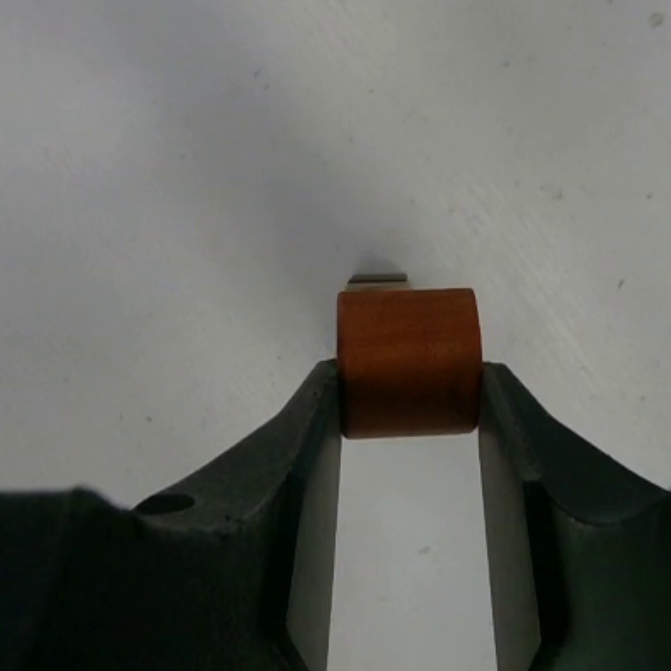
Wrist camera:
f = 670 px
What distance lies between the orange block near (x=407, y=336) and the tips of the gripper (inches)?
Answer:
0.4 inches
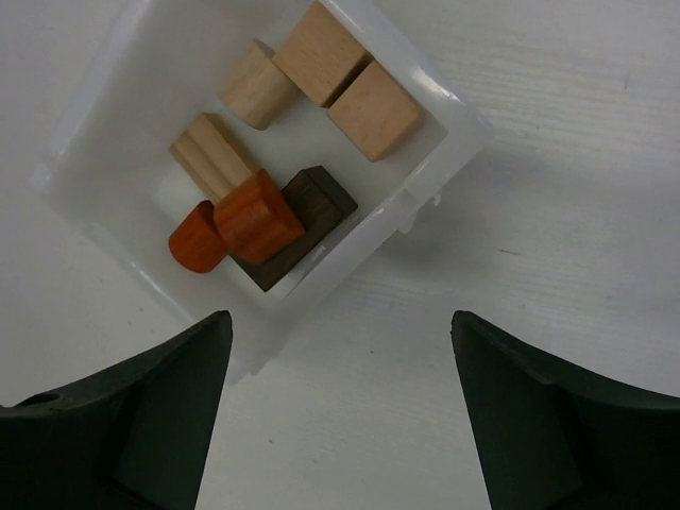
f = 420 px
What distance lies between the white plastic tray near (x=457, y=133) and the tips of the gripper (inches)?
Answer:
3.9 inches
